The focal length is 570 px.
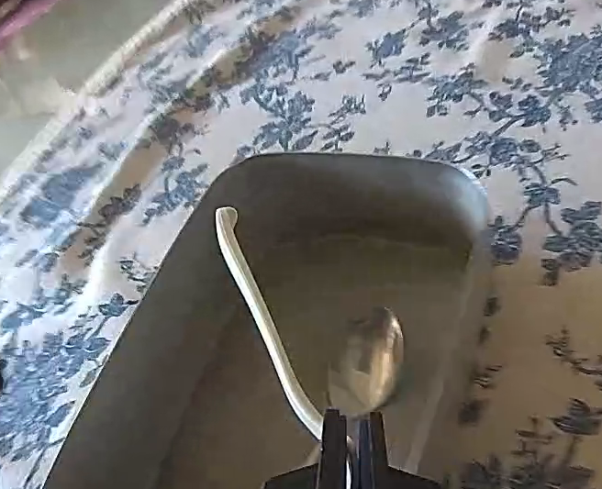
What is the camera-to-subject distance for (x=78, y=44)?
0.623m

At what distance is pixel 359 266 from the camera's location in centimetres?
26.2

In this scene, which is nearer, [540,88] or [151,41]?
[540,88]

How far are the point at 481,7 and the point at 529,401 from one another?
32.7 centimetres

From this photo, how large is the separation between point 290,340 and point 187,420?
5.8 centimetres

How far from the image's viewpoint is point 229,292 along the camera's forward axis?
26.7 cm

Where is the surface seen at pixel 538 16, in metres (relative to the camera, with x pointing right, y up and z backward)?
(0.173, 0.175, -0.375)

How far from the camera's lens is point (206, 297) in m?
0.254

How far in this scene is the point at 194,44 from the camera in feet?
1.640

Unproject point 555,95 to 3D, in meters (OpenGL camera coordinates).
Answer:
(0.149, 0.091, -0.304)

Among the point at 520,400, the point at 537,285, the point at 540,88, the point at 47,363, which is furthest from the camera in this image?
the point at 540,88

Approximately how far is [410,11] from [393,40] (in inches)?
2.09

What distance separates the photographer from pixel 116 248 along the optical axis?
0.334 m

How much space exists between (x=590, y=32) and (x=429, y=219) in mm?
234

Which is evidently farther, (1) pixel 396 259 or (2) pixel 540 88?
(2) pixel 540 88

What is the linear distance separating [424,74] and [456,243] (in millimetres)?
161

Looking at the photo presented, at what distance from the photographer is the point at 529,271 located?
237 millimetres

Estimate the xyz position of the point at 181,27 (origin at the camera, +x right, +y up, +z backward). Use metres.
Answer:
(-0.124, 0.222, -0.538)

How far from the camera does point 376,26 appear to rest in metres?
0.422

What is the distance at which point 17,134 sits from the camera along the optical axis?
19.95 inches

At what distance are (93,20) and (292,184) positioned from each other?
22.26 inches

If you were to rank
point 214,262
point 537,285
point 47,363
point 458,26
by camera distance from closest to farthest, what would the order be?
1. point 537,285
2. point 214,262
3. point 47,363
4. point 458,26
